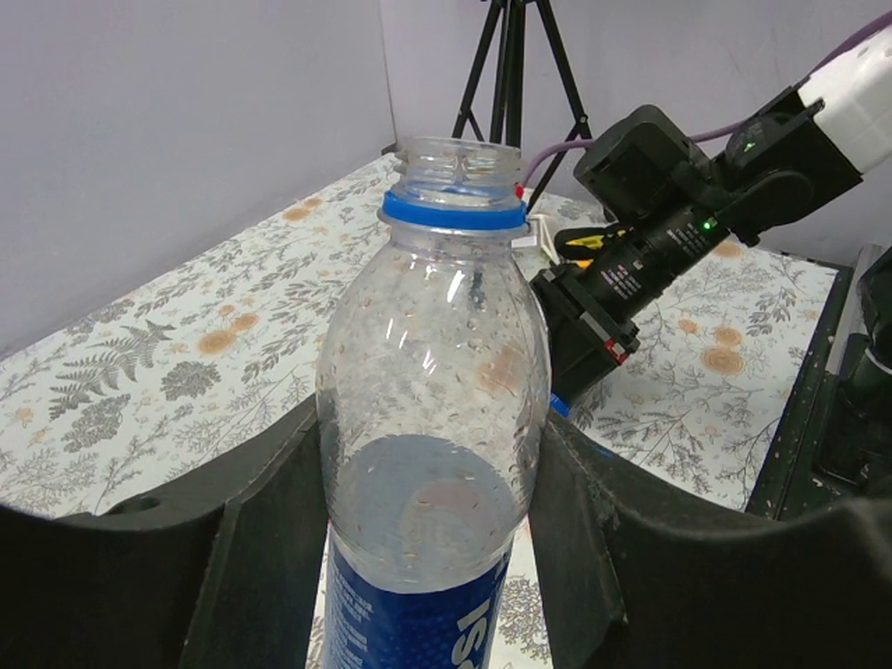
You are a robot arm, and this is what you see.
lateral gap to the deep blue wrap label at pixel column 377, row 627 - 1.2 cm to the left
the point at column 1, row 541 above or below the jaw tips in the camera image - below
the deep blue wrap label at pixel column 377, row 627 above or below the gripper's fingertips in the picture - below
